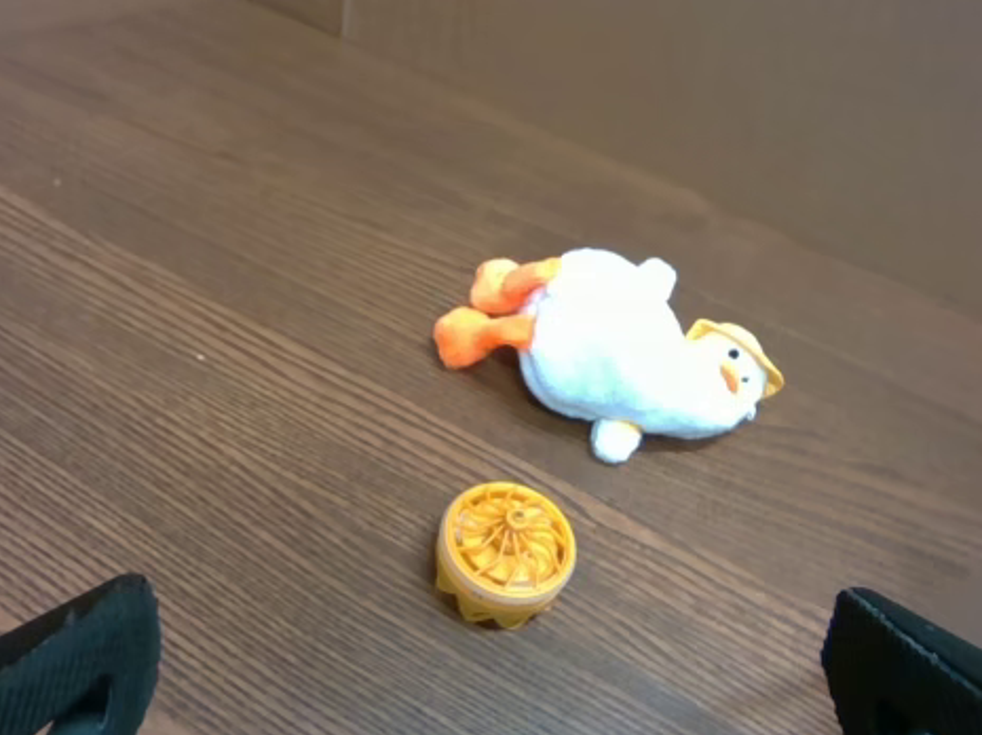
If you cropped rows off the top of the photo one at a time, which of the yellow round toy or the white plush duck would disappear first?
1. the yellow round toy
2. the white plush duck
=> 2. the white plush duck
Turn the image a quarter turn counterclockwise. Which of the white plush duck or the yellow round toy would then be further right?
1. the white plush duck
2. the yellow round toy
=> 2. the yellow round toy
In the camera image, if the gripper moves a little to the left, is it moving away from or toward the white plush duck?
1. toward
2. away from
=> 2. away from
